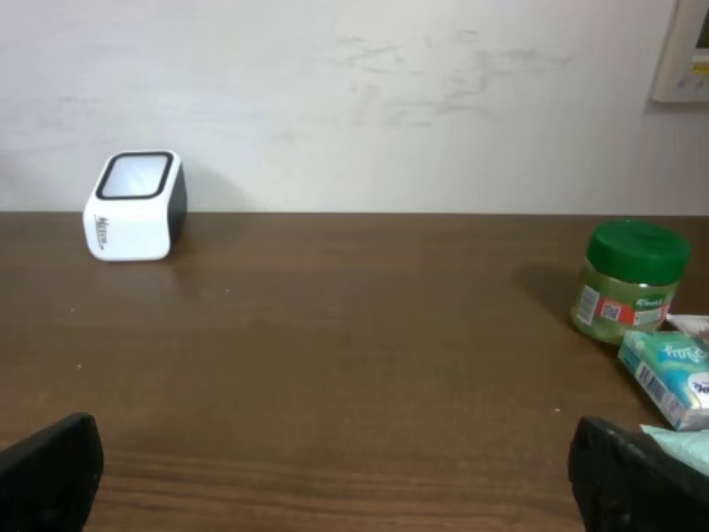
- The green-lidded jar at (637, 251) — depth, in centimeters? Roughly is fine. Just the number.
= 35
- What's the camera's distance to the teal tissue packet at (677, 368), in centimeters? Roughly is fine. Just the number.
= 31
